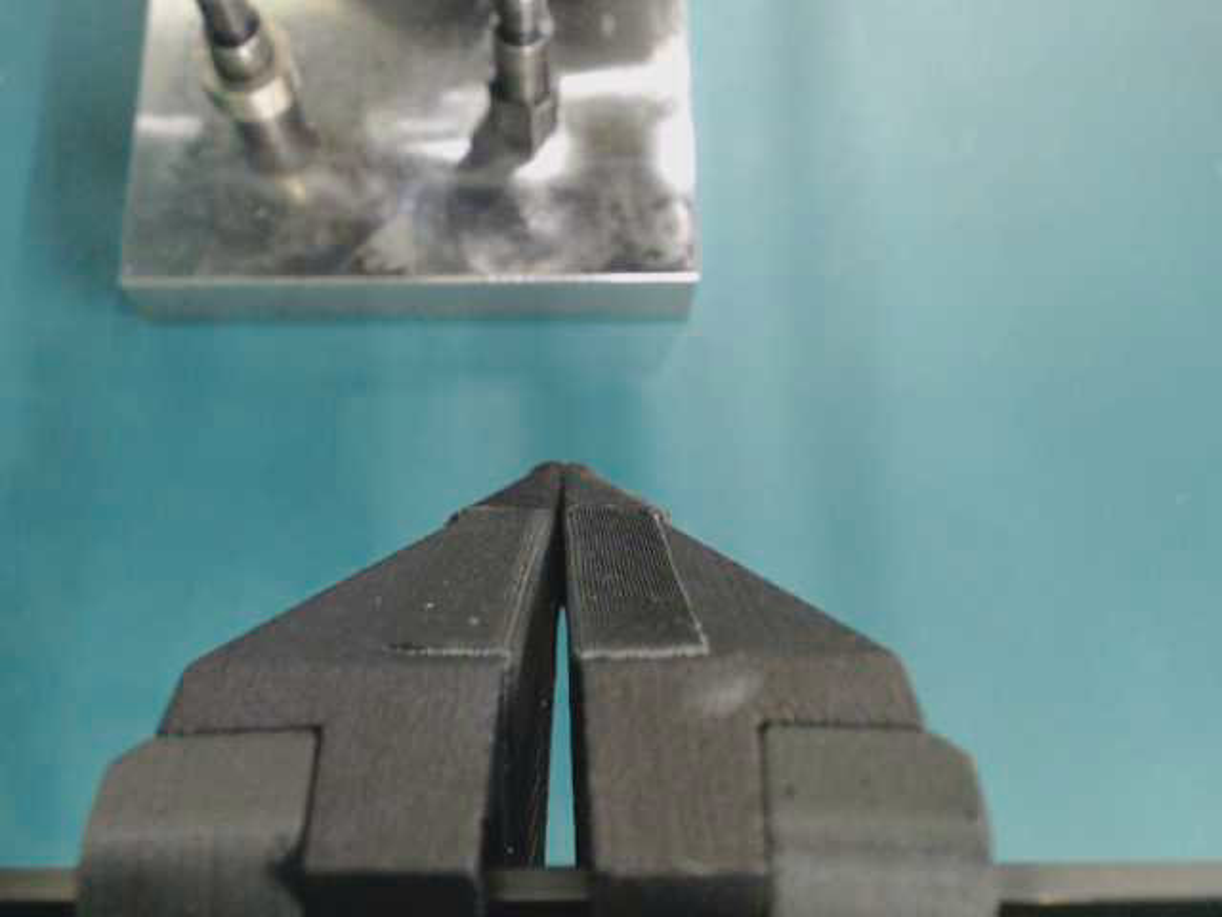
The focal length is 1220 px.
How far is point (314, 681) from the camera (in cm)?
8.1
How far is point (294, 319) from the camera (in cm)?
32.7
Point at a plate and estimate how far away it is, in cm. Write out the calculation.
Position in the image: (411, 247)
Opposite edges: (134, 158), (694, 158)
Size in the image = 694 - 134 = 560 px
Real size: about 14.7 cm
Depth = focal length * real size / size in the image = 1220 * 14.7 / 560 = 32.0 cm
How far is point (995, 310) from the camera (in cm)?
33.0
